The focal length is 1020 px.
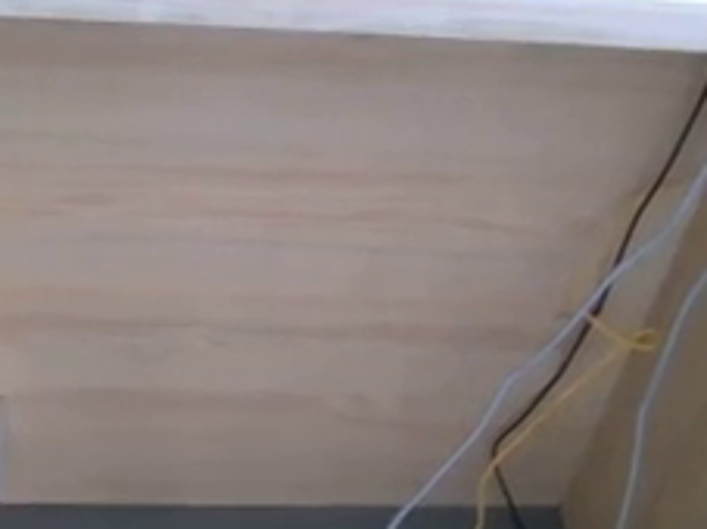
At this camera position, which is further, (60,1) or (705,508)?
(705,508)

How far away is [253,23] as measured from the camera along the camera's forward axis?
0.325 metres

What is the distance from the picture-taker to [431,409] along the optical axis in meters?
1.212

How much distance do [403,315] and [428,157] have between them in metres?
0.201

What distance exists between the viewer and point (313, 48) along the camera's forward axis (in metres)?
0.891

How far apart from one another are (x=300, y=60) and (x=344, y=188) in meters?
0.142

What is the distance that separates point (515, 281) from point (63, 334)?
46.6 cm

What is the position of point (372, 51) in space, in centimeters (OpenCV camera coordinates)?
(1.5, -17.5, 90.5)

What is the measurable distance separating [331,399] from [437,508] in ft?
0.789

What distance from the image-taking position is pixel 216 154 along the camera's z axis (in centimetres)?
95.1

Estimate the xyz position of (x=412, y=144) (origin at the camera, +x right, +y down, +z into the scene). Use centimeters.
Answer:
(5.2, -10.4, 96.6)

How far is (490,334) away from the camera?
1139mm

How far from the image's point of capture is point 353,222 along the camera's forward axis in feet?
3.341

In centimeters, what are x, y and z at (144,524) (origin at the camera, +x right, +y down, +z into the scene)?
(-25.2, 31.7, 124.8)

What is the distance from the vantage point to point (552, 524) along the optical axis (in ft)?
4.311

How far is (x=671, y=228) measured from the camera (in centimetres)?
105.2

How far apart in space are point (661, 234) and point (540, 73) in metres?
0.231

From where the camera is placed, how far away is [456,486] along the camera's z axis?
1.306 meters

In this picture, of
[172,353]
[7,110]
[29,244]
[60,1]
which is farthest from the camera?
[172,353]

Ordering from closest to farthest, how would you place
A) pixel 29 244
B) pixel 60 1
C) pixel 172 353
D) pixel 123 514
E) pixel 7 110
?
pixel 60 1 → pixel 7 110 → pixel 29 244 → pixel 172 353 → pixel 123 514

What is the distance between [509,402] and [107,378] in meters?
0.452

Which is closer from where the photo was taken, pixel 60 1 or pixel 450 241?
pixel 60 1
